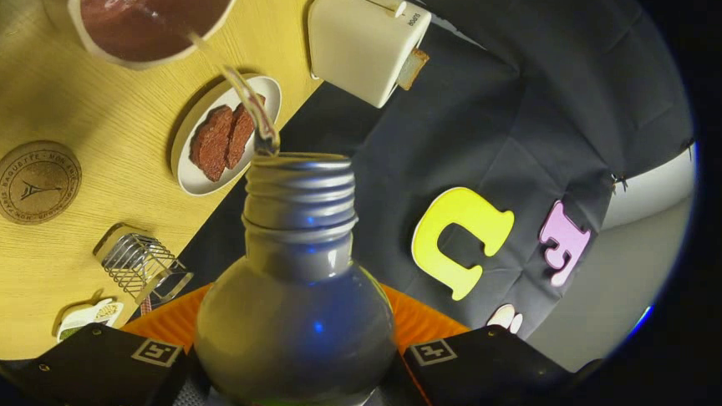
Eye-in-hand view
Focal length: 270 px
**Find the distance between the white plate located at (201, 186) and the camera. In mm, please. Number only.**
342

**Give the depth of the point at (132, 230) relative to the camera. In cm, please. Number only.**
25.5

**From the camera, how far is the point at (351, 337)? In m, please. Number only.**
0.073

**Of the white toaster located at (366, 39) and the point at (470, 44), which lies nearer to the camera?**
white toaster located at (366, 39)

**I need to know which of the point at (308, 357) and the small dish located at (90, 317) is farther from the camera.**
small dish located at (90, 317)

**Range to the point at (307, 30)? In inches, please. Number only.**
13.7

